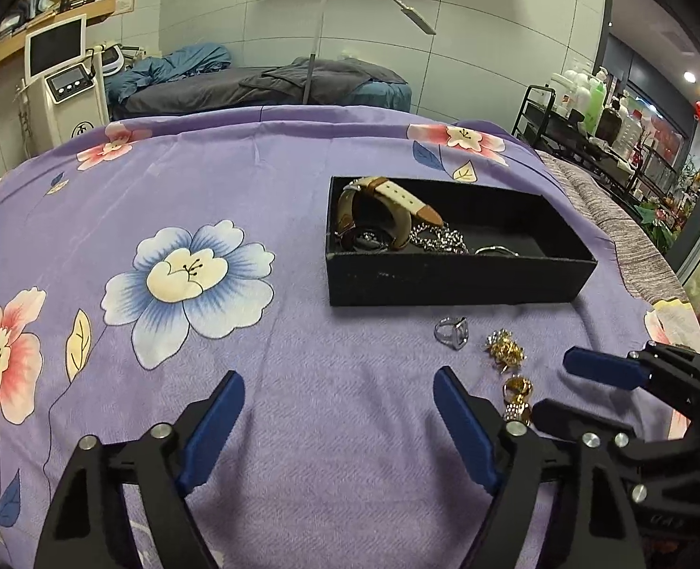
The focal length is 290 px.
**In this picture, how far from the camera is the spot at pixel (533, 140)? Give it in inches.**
It's about 24.0 inches away.

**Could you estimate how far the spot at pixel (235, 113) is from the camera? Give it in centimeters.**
Around 38.3 centimeters.

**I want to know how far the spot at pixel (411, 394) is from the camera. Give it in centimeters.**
13.8 centimeters.

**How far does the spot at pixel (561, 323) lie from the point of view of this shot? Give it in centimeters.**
It's about 17.0 centimeters away.

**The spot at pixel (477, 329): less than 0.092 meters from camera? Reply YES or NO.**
NO.

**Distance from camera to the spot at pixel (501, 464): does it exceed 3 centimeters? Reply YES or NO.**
YES.

